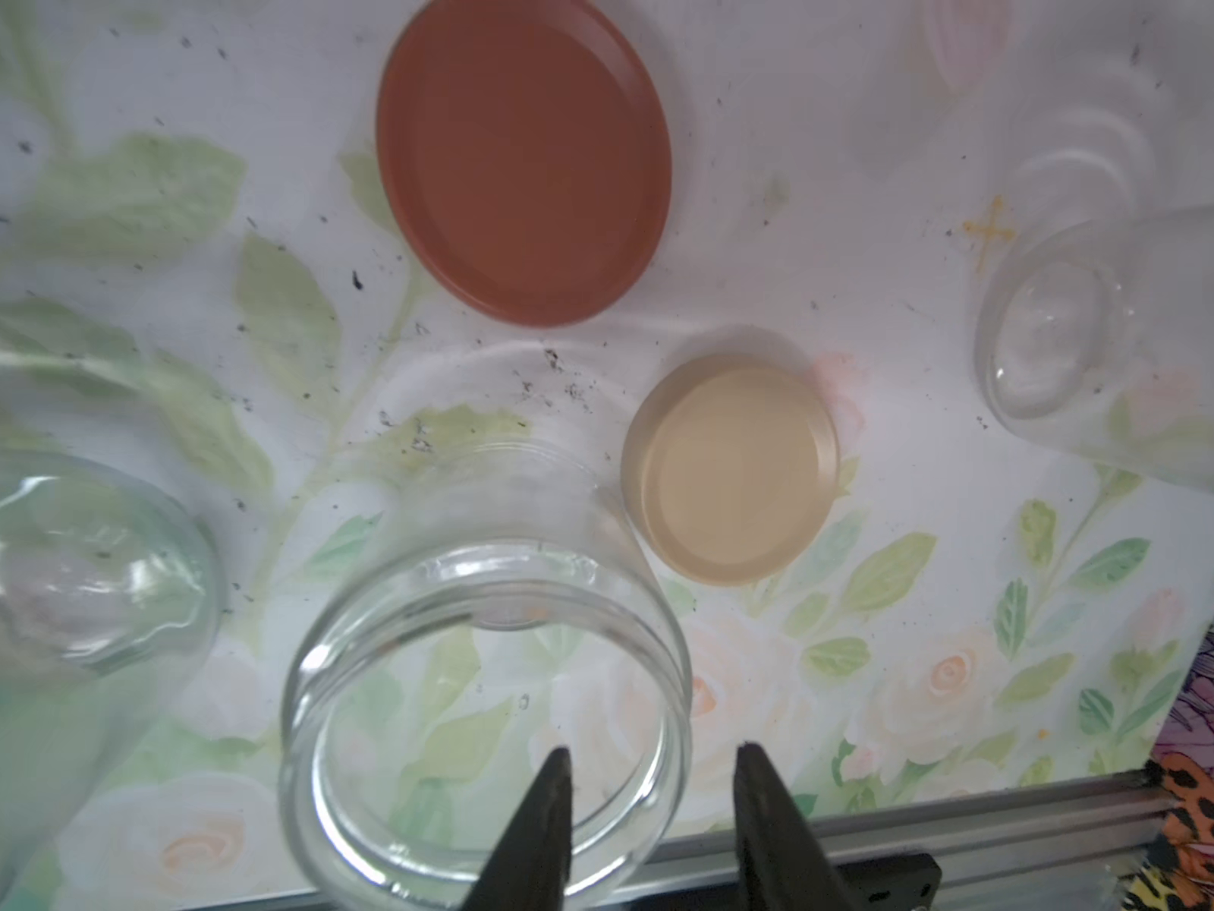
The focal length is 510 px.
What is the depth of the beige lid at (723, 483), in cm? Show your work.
Physical size ≈ 8.3 cm
Endpoints: (685, 575), (772, 366)
Size in pixels = √((772 - 685)² + (575 - 366)²) = 226 px
Distance from the camera = focal length × physical size / size in pixels = 510 × 8.3 / 226 = 18.7 cm
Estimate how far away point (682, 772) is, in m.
0.15
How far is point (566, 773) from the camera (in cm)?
8.7
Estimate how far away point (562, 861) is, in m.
0.08
